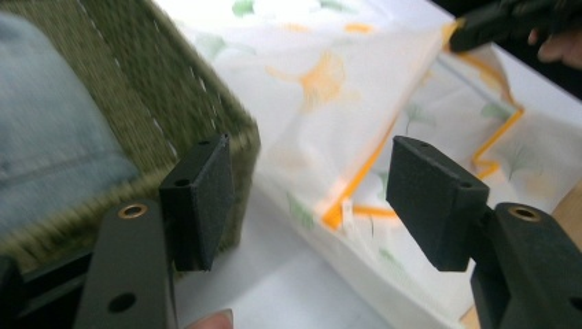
| the point at (26, 30) distance from lens | 220 millimetres |
| camera-to-point at (530, 121) distance | 375 millimetres |
| Distance (the point at (422, 294), the point at (26, 30)) | 354 millimetres |
| the point at (201, 40) depth from viewpoint | 346 millimetres |
